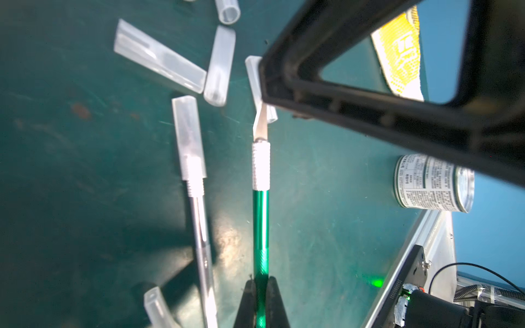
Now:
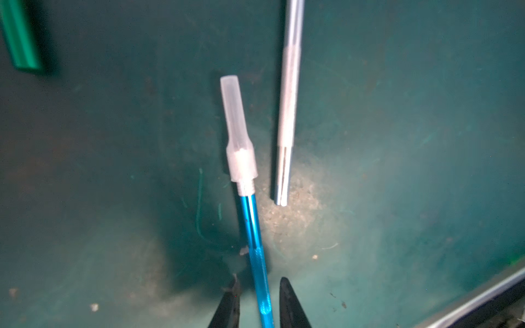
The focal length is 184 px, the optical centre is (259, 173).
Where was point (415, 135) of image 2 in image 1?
[304, 243]
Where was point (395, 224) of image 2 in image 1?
[307, 307]
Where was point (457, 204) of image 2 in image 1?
[341, 269]
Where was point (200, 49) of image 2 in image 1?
[117, 273]
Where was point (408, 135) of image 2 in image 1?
[299, 246]
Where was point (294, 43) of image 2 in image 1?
[203, 235]
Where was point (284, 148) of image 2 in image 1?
[209, 311]
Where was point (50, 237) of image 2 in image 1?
out of view
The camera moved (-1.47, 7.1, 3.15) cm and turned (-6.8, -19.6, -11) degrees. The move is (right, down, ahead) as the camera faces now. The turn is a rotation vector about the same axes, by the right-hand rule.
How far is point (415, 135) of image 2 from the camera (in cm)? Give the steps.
Same point in image 1: (304, 243)
Lens distortion: small
With the camera's turn undone = (304, 243) rotated by (6.8, 19.6, 11) degrees = (361, 241)
Disparity in y = 241 - 135 = 106 px
Pixels from centre = 241 - 173 = 68 px
Depth = (focal length · move down - pixels from centre · move ahead) / disparity = (184 · 7.1 - 68 · 3.15) / 106 = (1306.4 - 214.2) / 106 = 1092.2 / 106 = 10.3 cm
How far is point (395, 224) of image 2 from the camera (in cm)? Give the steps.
Same point in image 1: (307, 307)
Lens distortion: small, but non-square pixels can throw off triangulation
Depth by eye ≈ 12.2 cm
